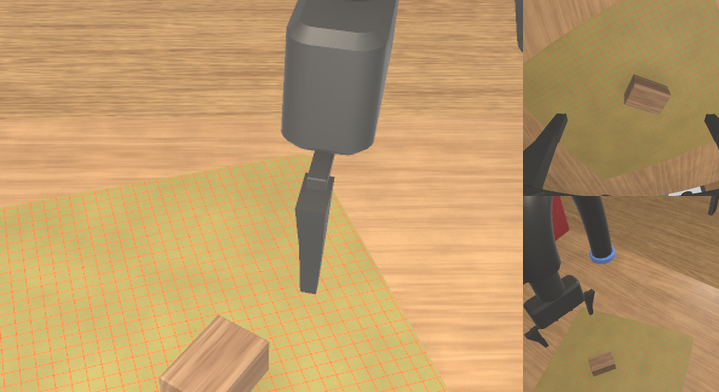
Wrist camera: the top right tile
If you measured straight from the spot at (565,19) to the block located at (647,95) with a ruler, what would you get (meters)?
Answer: About 0.155 m.
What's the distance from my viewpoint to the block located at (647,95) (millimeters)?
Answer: The depth is 248 mm.
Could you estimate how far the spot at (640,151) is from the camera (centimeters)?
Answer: Maybe 36.3 cm.
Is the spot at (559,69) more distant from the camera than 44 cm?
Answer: no
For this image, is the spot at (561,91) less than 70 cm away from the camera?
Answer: yes
